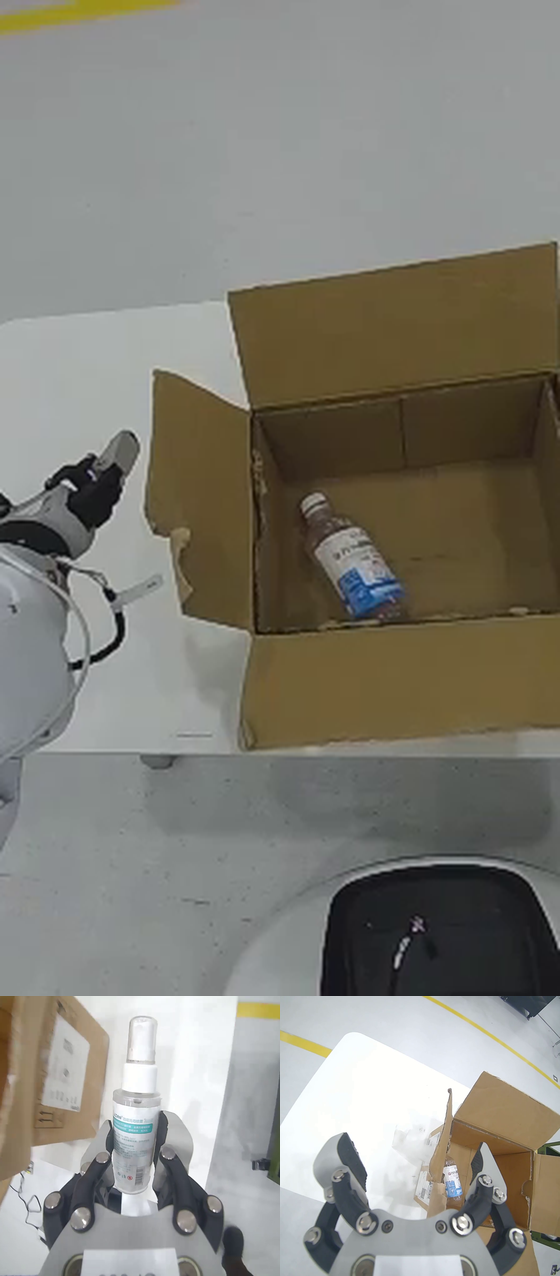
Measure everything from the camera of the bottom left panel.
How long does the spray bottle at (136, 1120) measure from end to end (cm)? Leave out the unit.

14.4

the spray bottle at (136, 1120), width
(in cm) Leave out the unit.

3.7

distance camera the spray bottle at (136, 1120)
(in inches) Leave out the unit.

4.1

